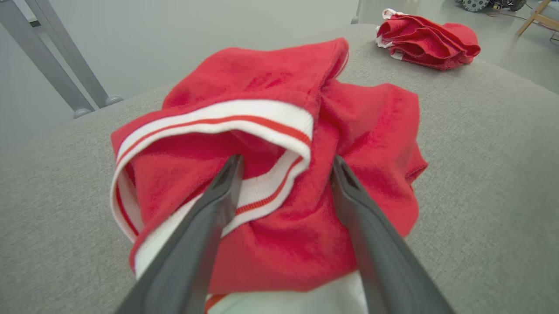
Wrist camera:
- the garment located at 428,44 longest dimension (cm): 15
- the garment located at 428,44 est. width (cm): 6
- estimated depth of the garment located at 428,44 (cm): 31
